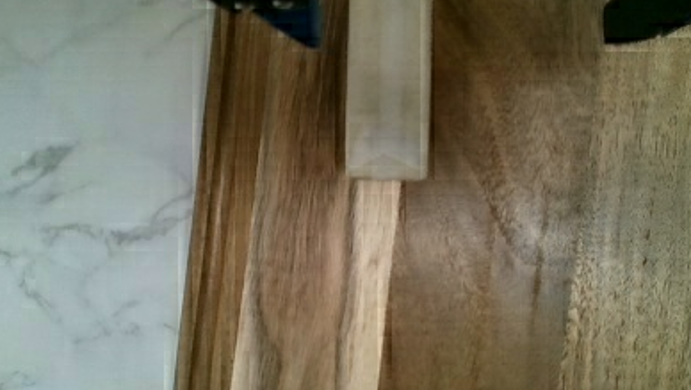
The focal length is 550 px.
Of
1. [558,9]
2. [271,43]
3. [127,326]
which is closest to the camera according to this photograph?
[558,9]

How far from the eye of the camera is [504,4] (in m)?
0.224

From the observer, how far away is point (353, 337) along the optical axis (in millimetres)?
240

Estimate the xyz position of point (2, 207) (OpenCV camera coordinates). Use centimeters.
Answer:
(-17.5, 0.6, 28.3)

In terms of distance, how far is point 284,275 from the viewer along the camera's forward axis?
0.801 feet

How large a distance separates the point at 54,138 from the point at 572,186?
24.6 centimetres

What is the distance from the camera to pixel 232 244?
24.8cm

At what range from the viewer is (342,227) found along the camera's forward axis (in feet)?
0.786

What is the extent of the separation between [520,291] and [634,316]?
0.147ft

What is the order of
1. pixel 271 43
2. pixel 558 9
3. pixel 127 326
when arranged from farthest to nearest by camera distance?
pixel 127 326 → pixel 271 43 → pixel 558 9

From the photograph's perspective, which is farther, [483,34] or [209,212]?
[209,212]

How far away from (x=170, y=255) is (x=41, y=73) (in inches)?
4.49

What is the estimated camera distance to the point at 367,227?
238 millimetres

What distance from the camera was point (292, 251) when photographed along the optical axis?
24.3 centimetres

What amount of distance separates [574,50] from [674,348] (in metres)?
0.125

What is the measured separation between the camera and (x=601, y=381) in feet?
0.733

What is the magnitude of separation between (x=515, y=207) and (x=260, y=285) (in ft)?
0.378

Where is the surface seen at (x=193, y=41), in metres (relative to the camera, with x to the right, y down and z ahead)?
(-0.073, -0.073, 0.264)

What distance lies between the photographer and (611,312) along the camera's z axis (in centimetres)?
22.2

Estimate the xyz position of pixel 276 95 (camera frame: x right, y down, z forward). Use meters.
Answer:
(-0.030, -0.044, 0.244)

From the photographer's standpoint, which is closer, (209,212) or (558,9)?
(558,9)

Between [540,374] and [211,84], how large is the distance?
0.191 m

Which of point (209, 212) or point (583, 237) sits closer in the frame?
point (583, 237)
